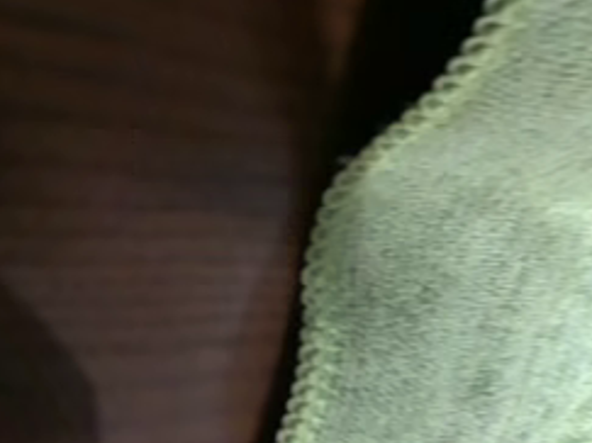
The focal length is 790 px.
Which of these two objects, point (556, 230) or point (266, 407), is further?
point (556, 230)

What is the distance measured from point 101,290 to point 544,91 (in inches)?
2.76

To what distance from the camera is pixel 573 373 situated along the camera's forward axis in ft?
0.57

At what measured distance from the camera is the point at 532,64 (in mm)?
113

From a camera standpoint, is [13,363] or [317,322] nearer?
[13,363]

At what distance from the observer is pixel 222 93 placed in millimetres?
96

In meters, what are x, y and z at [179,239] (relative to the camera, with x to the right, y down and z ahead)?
(-0.015, 0.002, 0.099)

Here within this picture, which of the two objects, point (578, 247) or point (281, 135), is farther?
point (578, 247)

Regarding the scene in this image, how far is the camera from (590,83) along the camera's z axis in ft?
0.40

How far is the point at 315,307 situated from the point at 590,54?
0.06 metres

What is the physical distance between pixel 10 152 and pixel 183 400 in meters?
0.04

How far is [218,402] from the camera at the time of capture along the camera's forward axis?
114mm

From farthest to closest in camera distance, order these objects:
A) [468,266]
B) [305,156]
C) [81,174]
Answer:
1. [468,266]
2. [305,156]
3. [81,174]

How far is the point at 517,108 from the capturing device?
0.383 ft

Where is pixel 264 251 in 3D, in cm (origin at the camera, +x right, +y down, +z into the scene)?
(-0.4, 0.4, 10.9)

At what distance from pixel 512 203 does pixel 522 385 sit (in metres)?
0.05

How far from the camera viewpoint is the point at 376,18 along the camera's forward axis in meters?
0.11

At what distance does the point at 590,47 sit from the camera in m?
0.12

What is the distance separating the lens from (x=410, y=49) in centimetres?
11.4

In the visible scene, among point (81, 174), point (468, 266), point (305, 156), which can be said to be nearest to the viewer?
point (81, 174)

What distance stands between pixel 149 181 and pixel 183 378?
0.098 feet

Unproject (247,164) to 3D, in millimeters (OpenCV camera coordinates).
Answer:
(-6, -7, 102)

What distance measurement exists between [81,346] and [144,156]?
0.02 metres
